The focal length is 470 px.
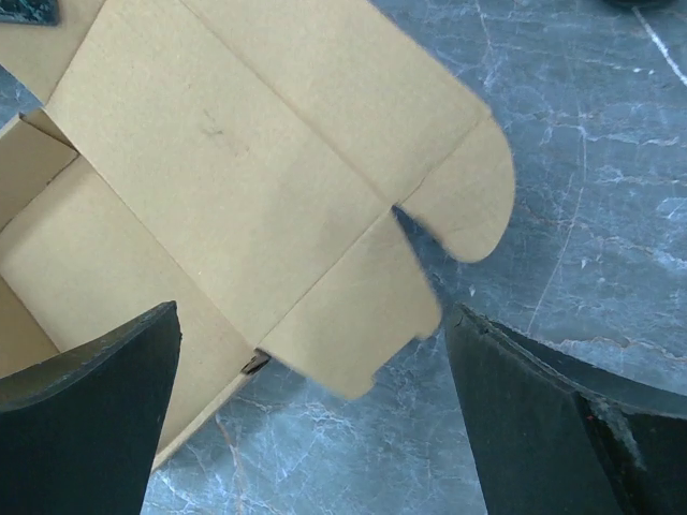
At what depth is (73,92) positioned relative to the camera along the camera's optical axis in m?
0.223

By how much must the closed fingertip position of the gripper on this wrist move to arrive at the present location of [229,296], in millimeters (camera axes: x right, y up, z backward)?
(-42, -1, -60)

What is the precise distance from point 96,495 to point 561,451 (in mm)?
88

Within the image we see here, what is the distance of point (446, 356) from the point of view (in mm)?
245

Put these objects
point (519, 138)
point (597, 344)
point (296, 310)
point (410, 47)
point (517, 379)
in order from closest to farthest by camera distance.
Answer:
point (517, 379), point (410, 47), point (296, 310), point (597, 344), point (519, 138)

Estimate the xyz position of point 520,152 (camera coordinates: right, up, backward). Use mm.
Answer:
(96, 57, -260)

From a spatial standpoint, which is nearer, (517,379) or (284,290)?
(517,379)

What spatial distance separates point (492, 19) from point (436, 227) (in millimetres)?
168

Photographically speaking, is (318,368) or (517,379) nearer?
(517,379)

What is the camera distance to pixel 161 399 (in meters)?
0.127

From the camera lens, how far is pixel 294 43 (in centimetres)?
18.9

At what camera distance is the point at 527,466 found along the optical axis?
3.70 inches

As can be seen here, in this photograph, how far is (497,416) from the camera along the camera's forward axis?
0.357ft

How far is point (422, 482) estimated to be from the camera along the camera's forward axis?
234 millimetres

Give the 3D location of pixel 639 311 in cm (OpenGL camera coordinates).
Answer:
(14.5, -2.7, -23.6)

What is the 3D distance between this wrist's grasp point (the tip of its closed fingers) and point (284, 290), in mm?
54

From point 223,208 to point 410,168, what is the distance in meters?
0.084

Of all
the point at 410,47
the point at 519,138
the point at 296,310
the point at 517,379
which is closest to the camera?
the point at 517,379

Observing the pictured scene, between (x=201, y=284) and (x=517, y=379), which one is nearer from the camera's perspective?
(x=517, y=379)

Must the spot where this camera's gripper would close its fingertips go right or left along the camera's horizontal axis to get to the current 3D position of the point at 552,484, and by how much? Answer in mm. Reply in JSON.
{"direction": "right", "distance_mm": 48}

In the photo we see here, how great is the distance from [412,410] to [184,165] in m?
0.166

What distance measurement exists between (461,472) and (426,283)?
4.36 inches

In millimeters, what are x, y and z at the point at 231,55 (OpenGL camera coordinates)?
(-49, 88, -198)

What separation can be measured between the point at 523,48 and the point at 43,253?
0.308 m

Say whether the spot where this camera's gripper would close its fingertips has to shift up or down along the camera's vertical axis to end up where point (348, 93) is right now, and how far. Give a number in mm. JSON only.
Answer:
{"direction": "up", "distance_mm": 82}

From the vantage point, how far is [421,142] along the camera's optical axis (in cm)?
17.9

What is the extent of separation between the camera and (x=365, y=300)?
0.191m
